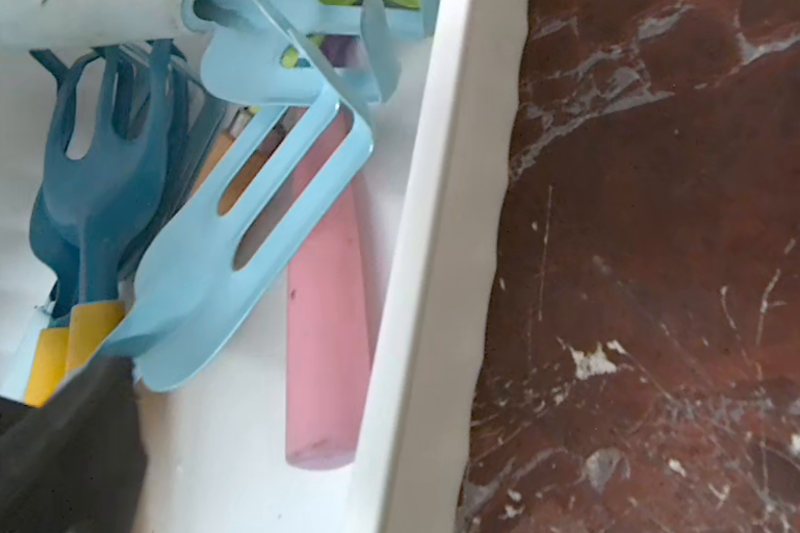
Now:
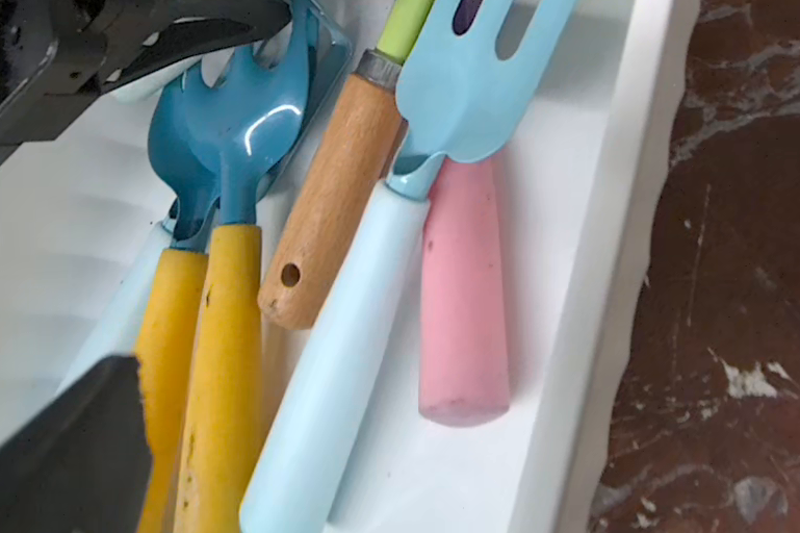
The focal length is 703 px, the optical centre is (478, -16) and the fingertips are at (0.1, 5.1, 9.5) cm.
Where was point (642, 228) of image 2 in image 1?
[485, 237]
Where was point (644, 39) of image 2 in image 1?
[441, 69]
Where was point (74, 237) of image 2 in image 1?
out of view
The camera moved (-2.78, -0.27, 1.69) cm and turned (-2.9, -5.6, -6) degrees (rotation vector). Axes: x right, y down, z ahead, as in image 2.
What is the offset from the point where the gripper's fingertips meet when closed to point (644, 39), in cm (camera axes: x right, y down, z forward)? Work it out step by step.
Same point in image 1: (441, 69)
Lens distortion: small
Corrected for the turn = (441, 69) rotated by (2.9, 5.6, 6) degrees = (503, 32)
Disparity in x = 503 − 644 = -141 px
Pixels from centre = 503 − 478 = 25 px
Depth = (focal length × move right − pixels from centre × move ahead) / disparity = (703 × (-2.78) − 25 × 1.69) / (-141) = (-1954.34 − 42.25) / (-141) = -1996.59 / (-141) = 14.2 cm
Right of the camera = (x − centre x) × depth / focal length = (644 − 478) × 14.2 / 703 = 3.4 cm
Down from the camera = (y − centre y) × depth / focal length = (39 − (-16)) × 14.2 / 703 = 1.1 cm
Offset = (right, down, depth) − fingertips = (3.4, 1.1, 14.2) − (0.1, 5.1, 9.5) = (3.3, -4.0, 4.7) cm
Would the fingertips close on that exact spot? no
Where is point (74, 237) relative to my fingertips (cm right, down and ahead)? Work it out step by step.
Same point in image 1: out of view, so can't triangulate
Depth ≈ 28.9 cm
Right of the camera ≈ -16.6 cm
Down from the camera ≈ 9.7 cm
Offset = (right, down, depth) − fingertips = (-16.6, 9.7, 28.9) − (0.1, 5.1, 9.5) = (-16.7, 4.6, 19.4) cm
Would the fingertips close on that exact spot? no
